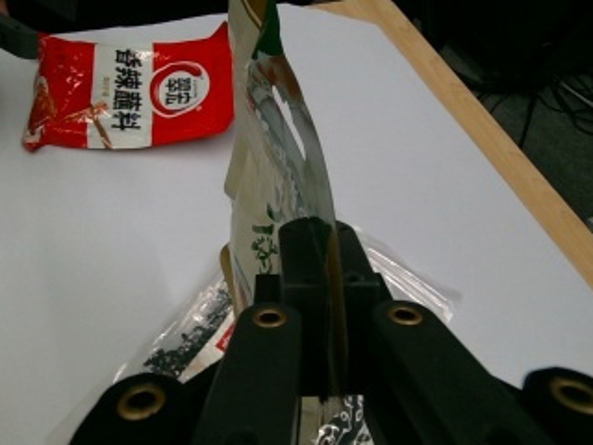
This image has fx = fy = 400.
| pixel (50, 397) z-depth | 268mm. |
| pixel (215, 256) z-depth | 341mm. |
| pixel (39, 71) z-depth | 379mm. |
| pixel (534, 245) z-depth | 408mm. |
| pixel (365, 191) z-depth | 404mm. |
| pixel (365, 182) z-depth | 410mm. |
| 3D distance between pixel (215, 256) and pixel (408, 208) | 194mm. |
